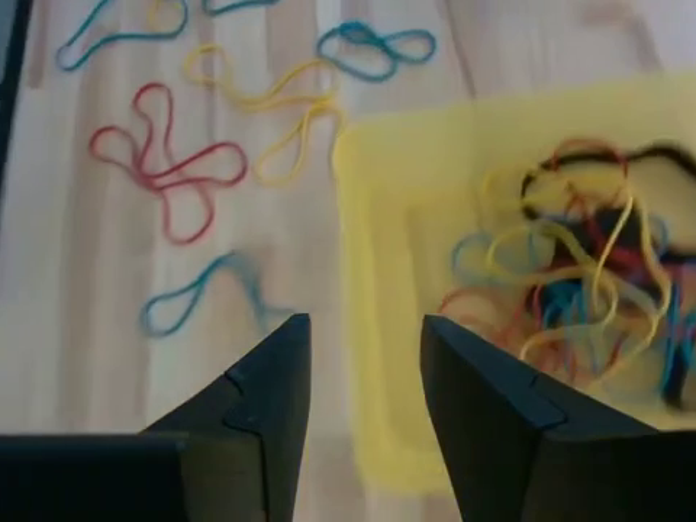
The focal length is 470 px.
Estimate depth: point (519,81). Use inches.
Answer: about 12.6 inches
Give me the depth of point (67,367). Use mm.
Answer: about 314 millimeters
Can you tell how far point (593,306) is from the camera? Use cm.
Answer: about 25.5 centimeters
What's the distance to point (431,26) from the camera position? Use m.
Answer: about 0.345 meters
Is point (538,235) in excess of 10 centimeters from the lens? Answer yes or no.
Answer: yes
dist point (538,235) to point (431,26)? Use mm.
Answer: about 176 millimeters
